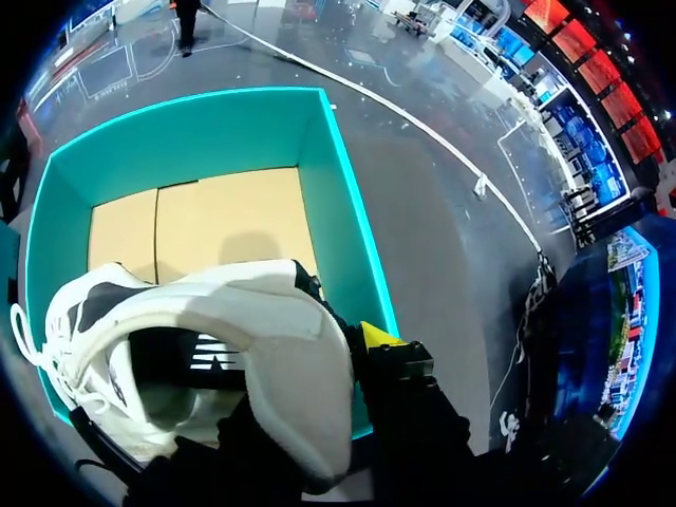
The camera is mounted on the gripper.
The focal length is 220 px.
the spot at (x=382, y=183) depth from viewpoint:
35.6 centimetres
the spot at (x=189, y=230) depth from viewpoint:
23.4 centimetres
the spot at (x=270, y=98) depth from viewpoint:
18.1 centimetres
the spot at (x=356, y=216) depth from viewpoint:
15.7 centimetres
